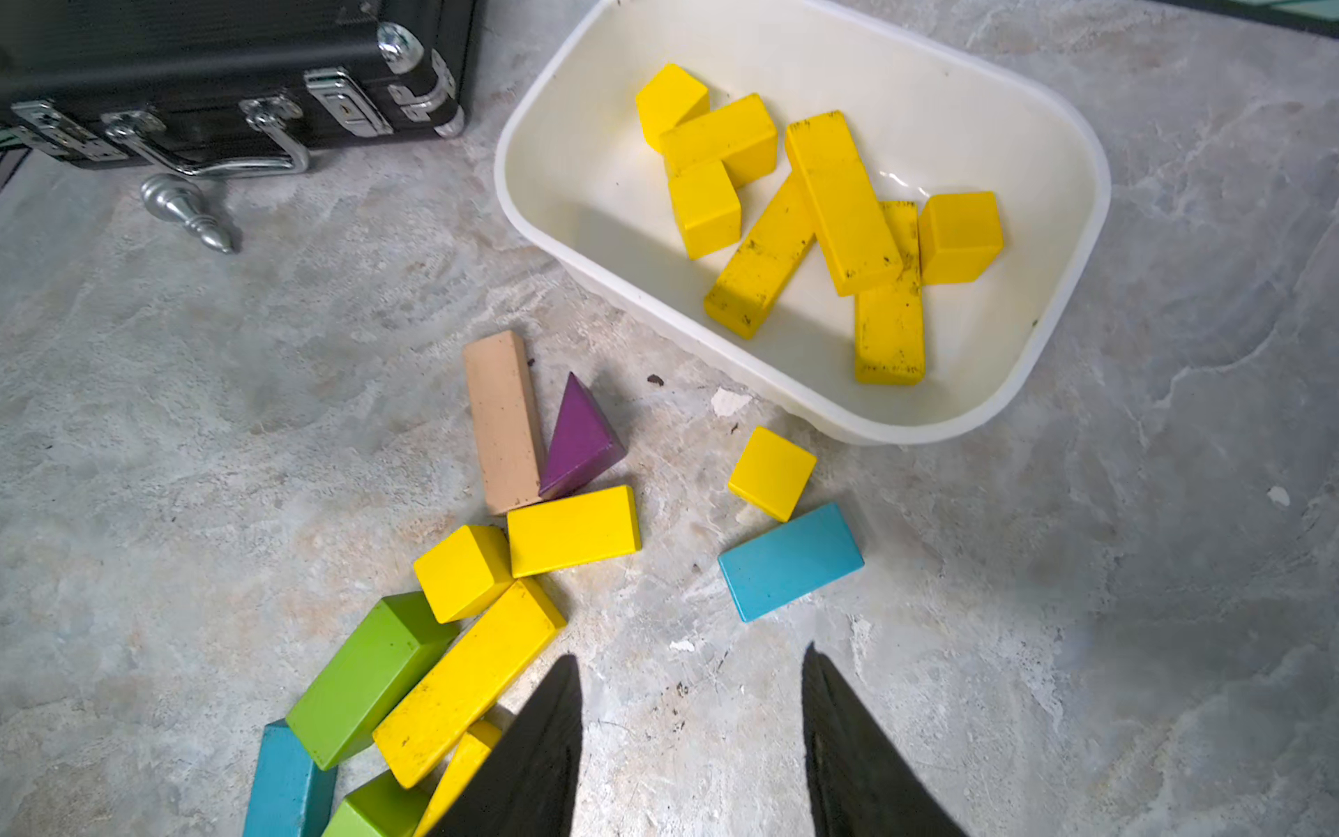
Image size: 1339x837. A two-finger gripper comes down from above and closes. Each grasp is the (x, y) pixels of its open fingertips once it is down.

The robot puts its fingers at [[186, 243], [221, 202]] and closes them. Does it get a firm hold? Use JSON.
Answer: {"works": true}

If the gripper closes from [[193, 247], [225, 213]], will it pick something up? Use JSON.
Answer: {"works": true}

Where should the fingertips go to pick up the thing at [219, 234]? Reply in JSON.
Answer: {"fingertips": [[156, 241], [240, 212]]}

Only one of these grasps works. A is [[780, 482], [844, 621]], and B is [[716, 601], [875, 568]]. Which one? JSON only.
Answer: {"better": "B", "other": "blocked"}

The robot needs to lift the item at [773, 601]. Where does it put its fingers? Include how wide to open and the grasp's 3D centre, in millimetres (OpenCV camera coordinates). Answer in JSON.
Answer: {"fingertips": [[698, 571], [882, 558]], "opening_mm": 85, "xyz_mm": [51, 66, 222]}

